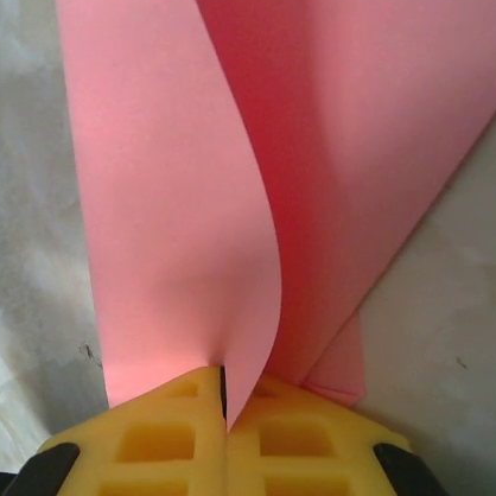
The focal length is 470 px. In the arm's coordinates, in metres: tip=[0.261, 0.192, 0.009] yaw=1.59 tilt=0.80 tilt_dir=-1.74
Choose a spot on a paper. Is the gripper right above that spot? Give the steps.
Paper: at (370, 48)
Where the gripper would land: (238, 387)
Offset right in the picture ≈ 0.024 m
Offset up in the picture ≈ 0.065 m
Picture right, in the arm's axes = (cos(yaw), sin(yaw)) = (cos(1.59), sin(1.59)) = (-0.019, 1.000)
Picture up, in the arm's axes = (-sin(yaw), cos(yaw)) = (-1.000, -0.019)
Move = offset right · picture right + offset up · picture up = 0.024 · (-0.019, 1.000) + 0.065 · (-1.000, -0.019) = (-0.065, 0.023) m
Target = tip + move = (0.261, 0.192) + (-0.065, 0.023) = (0.196, 0.215) m
Distance to move = √((-0.065)² + 0.023²) = 0.069 m
Lined up (within 0.02 m)? 0.069 ≥ 0.02, so no
